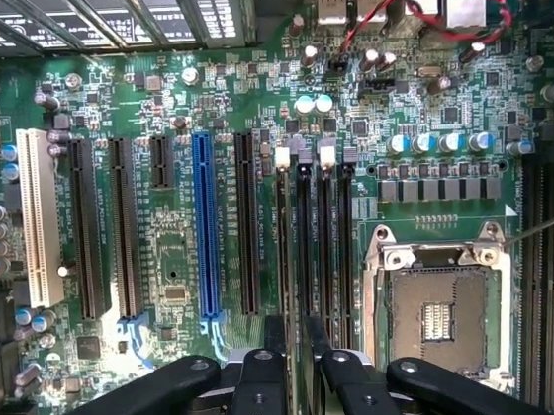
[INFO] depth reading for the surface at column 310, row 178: 7.6 inches.
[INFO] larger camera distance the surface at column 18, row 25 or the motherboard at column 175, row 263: The motherboard at column 175, row 263.
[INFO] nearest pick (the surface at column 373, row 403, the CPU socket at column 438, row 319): The surface at column 373, row 403.
